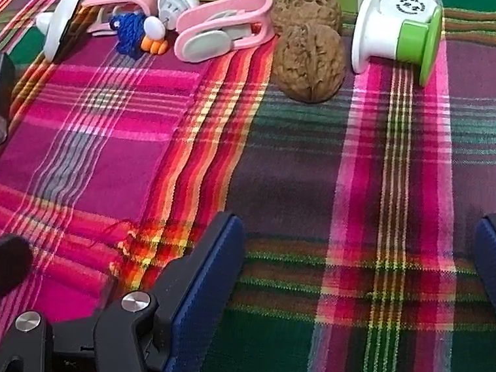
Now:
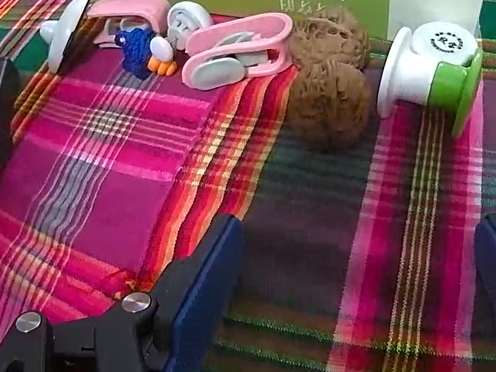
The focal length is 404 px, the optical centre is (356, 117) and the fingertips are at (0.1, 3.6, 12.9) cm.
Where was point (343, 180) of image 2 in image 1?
[324, 126]
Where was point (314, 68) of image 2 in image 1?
[294, 29]
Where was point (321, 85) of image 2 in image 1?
[302, 42]
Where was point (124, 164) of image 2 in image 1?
[122, 131]
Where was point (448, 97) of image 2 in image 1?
[414, 50]
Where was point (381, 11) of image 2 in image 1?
out of view
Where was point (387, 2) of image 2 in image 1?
out of view
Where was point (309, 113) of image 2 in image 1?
[292, 66]
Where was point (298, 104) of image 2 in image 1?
[282, 59]
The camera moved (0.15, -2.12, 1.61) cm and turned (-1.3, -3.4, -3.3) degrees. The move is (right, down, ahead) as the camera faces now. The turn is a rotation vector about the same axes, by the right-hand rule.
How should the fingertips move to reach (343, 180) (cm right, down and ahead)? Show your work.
Match in image 1: (324, 126)
Lens distortion: small
Without the rotation = (324, 126) rotated by (1.3, 3.4, 3.3) degrees = (348, 116)
Shift in y = 116 − 180 = -64 px
Pixels from centre = 116 − 117 = -1 px
Depth = (focal length × move down − pixels from centre × move ahead) ÷ shift = (404 × (-2.12) − (-1) × 1.61) ÷ (-64) = (-856.48 − (-1.61)) ÷ (-64) = -854.87 ÷ (-64) = 13.4 cm
Right of the camera = (x − centre x) × depth ÷ focal length = (343 − 356) × 13.4 ÷ 404 = -0.4 cm
Down from the camera = (y − centre y) × depth ÷ focal length = (180 − 117) × 13.4 ÷ 404 = 2.1 cm
From the fingertips = (right, down, depth) − fingertips = (-0.4, 2.1, 13.4) − (0.1, 3.6, 12.9) = (-0.5, -1.5, 0.5) cm
Between the fingers? maybe
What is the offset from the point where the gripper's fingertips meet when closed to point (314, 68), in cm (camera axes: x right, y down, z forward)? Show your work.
Match in image 1: (294, 29)
Lens distortion: small
Without the rotation = (294, 29) rotated by (1.3, 3.4, 3.3) degrees = (323, 17)
Shift in y = 17 − 68 = -51 px
Pixels from centre = 17 − 117 = -100 px
Depth = (focal length × move down − pixels from centre × move ahead) ÷ shift = (404 × (-2.12) − (-100) × 1.61) ÷ (-51) = (-856.48 − (-161)) ÷ (-51) = -695.48 ÷ (-51) = 13.6 cm
Right of the camera = (x − centre x) × depth ÷ focal length = (314 − 356) × 13.6 ÷ 404 = -1.4 cm
Down from the camera = (y − centre y) × depth ÷ focal length = (68 − 117) × 13.6 ÷ 404 = -1.6 cm
From the fingertips = (right, down, depth) − fingertips = (-1.4, -1.6, 13.6) − (0.1, 3.6, 12.9) = (-1.5, -5.2, 0.7) cm
Between the fingers? no
